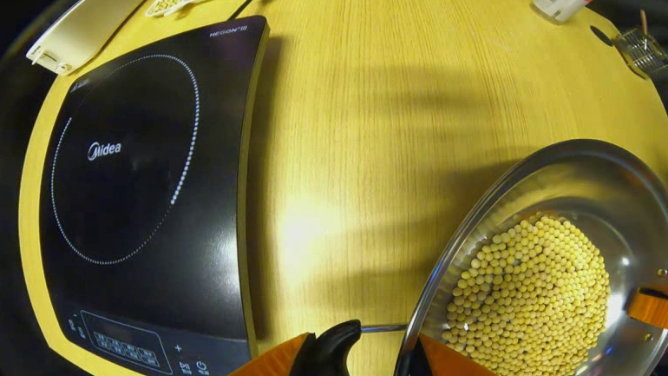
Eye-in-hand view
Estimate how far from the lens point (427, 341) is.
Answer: 103 mm
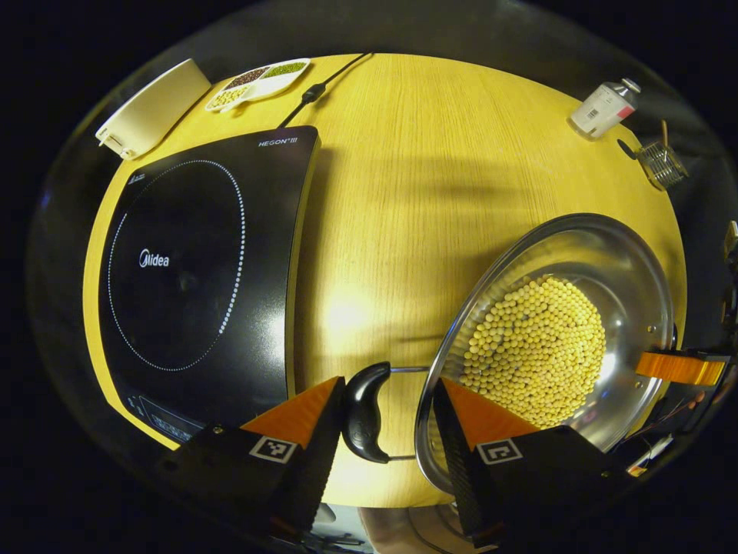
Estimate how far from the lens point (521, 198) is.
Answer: 180 mm
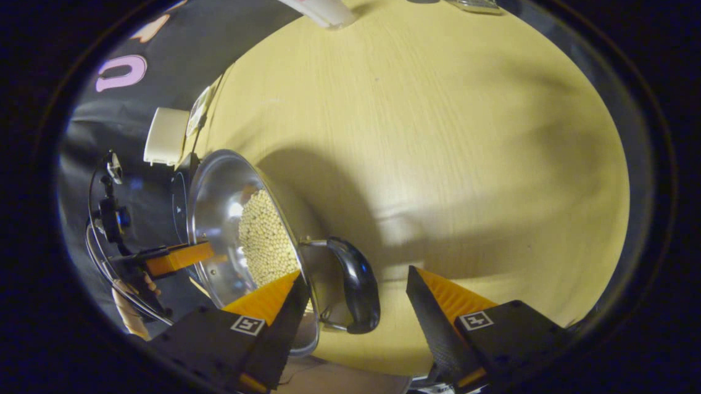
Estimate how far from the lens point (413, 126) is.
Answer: 157 mm
